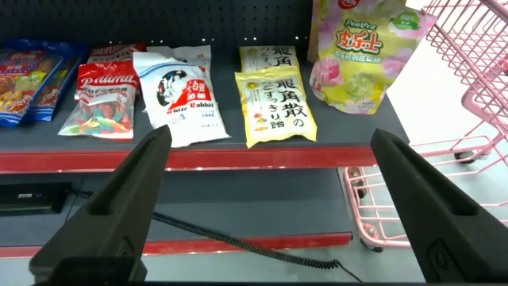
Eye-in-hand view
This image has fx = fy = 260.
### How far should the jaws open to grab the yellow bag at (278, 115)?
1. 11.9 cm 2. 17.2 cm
1.

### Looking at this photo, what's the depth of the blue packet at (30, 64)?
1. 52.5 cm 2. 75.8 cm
1.

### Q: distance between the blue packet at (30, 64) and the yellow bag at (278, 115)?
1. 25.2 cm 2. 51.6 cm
2.

